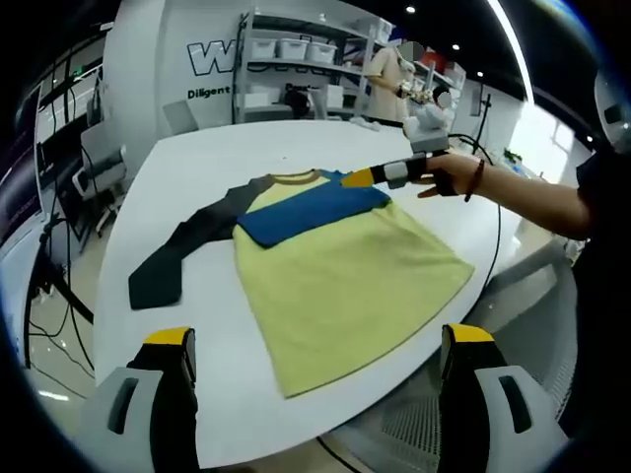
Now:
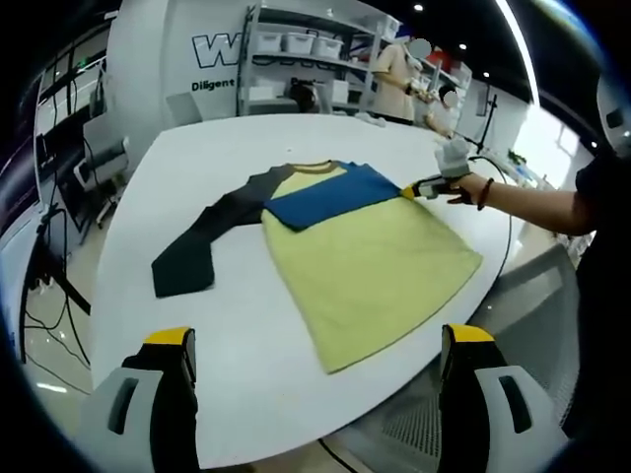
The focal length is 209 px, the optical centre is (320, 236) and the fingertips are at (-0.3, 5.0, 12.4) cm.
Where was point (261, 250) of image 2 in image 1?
[229, 267]
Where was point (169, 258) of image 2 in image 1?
[143, 273]
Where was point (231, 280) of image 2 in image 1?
[198, 296]
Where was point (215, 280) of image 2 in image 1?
[182, 296]
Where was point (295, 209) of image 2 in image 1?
[267, 224]
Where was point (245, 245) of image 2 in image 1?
[215, 262]
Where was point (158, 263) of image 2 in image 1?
[134, 277]
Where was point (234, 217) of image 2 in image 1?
[207, 232]
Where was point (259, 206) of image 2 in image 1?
[232, 221]
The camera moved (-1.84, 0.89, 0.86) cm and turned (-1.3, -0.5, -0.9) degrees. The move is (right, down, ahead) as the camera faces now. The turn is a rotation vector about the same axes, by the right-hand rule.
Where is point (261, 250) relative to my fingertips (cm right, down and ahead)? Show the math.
Same point in image 1: (229, 267)
Lens distortion: too large to triangulate
Depth by eye: about 28.7 cm
Right of the camera: about -8.3 cm
Down from the camera: about 1.9 cm
From the fingertips = (right, down, depth) - fingertips = (-8.3, 1.9, 28.7) - (-0.3, 5.0, 12.4) = (-8.0, -3.1, 16.3) cm
Would the fingertips close on that exact spot? no
